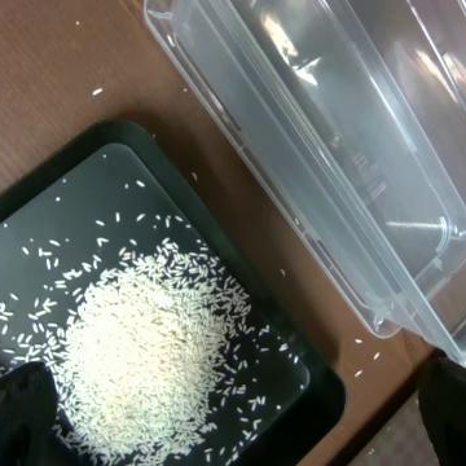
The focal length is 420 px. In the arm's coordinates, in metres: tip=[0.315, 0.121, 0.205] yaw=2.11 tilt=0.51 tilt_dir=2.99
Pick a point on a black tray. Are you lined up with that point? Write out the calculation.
Black tray: at (79, 188)
Where the gripper would land: (131, 260)
Gap right in the picture ~ -0.034 m
Gap up in the picture ~ 0.050 m
Picture right, in the arm's axes = (cos(yaw), sin(yaw)) = (cos(2.11), sin(2.11)) = (-0.513, 0.858)
Picture up, in the arm's axes = (-sin(yaw), cos(yaw)) = (-0.858, -0.513)
Move = gap right * picture right + gap up * picture up = -0.034 * (-0.513, 0.858) + 0.050 * (-0.858, -0.513) = (-0.025, -0.055) m
Target = tip + move = (0.315, 0.121) + (-0.025, -0.055) = (0.290, 0.066) m
Length of the move = sqrt((-0.025)**2 + (-0.055)**2) = 0.060 m
Lined up (within 0.02 m)? 0.060 >= 0.02, so no
